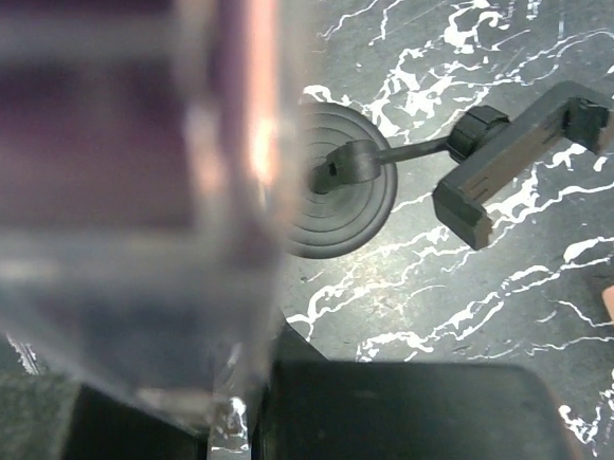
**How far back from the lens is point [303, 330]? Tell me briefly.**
The z-distance from the camera to point [303, 330] is 34.8 centimetres.

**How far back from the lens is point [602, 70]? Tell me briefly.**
The z-distance from the camera to point [602, 70] is 35.9 centimetres.

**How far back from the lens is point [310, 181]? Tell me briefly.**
The z-distance from the camera to point [310, 181] is 33.8 centimetres.

